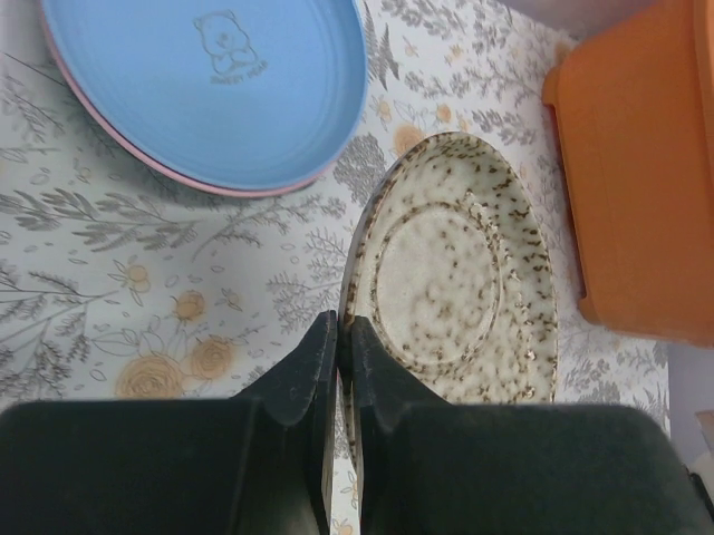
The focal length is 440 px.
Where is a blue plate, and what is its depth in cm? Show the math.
Location: (239, 94)
Endpoints: (80, 95), (364, 95)
Span in pixels = 364 - 80 = 284 px
True span ≈ 18.0 cm
Depth = focal length * true span / span in pixels = 440 * 18.0 / 284 = 27.9 cm
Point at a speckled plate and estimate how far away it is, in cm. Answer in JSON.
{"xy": [447, 272], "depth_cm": 17.3}
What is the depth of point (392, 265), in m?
0.159
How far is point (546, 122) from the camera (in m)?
0.511
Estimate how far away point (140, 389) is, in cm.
27.4
